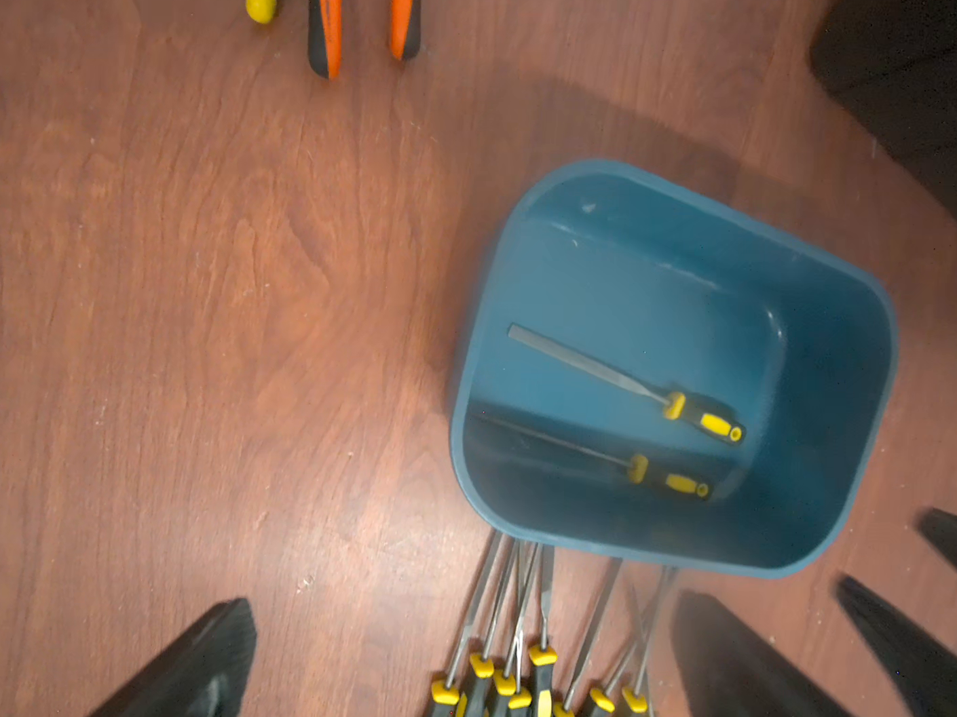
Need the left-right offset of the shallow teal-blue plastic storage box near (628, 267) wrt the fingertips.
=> Right: 3.9 inches
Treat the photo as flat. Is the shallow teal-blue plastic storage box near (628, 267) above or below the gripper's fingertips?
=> Above
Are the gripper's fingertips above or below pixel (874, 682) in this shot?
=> Above
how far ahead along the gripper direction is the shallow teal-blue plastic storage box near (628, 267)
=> 8.3 inches
